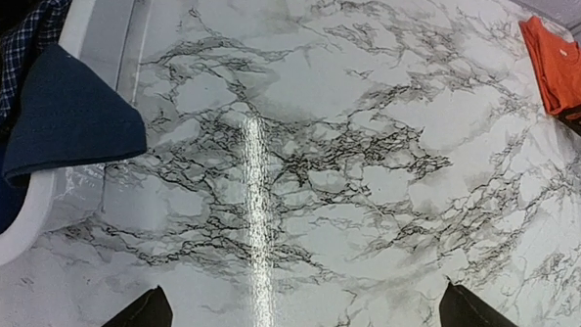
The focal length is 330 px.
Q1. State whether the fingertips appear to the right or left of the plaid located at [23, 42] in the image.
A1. right

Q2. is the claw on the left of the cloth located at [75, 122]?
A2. no

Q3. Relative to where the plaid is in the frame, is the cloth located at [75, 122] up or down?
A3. down

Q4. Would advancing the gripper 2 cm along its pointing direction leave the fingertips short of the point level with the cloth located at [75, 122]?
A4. yes

